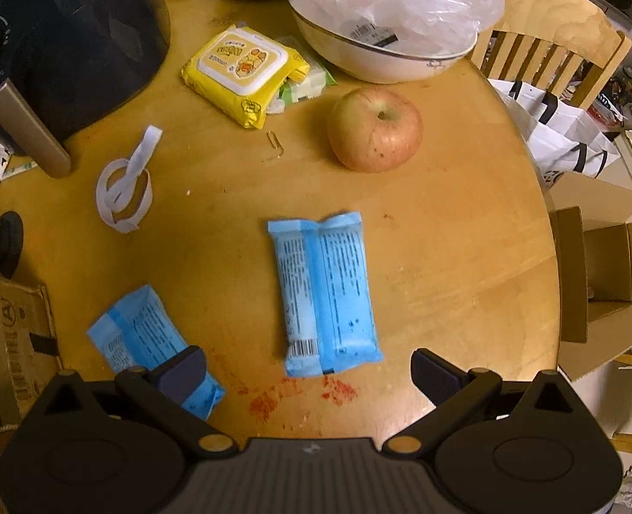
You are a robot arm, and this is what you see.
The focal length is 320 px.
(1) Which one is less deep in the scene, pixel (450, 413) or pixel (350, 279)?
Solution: pixel (450, 413)
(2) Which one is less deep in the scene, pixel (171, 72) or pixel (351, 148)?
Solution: pixel (351, 148)
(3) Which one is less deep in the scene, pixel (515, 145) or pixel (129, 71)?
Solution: pixel (129, 71)
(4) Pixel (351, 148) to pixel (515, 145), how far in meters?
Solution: 0.226
